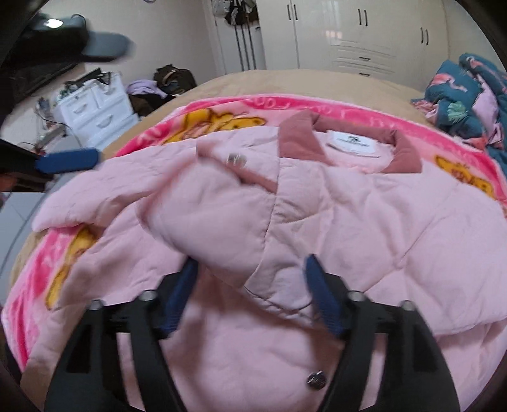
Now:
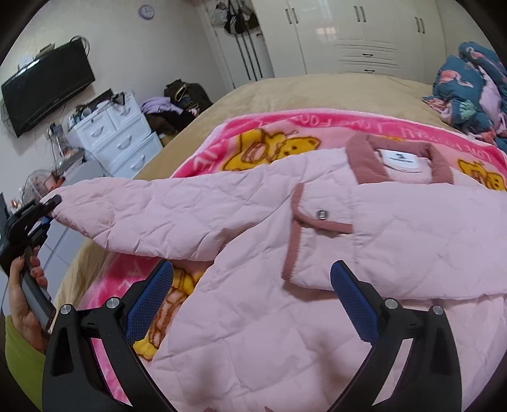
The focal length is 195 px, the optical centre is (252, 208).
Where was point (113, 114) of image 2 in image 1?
[98, 93]
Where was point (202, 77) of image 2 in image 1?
[195, 64]
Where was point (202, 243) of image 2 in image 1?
[101, 207]
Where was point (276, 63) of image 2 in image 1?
[269, 57]
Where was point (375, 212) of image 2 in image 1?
hidden
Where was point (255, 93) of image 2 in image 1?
[231, 82]
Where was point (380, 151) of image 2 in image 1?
[328, 131]
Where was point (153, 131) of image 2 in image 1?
[134, 113]
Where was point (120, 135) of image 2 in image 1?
[102, 114]
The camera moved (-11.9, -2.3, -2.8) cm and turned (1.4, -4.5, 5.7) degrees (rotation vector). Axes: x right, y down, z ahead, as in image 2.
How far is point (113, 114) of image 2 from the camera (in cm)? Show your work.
Match in image 1: (98, 93)
Lens distortion: too large to triangulate
Depth by eye ≈ 97.2 cm
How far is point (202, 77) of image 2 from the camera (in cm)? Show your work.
Match in image 1: (195, 64)
Lens distortion: too large to triangulate
Depth by eye ≈ 227.2 cm
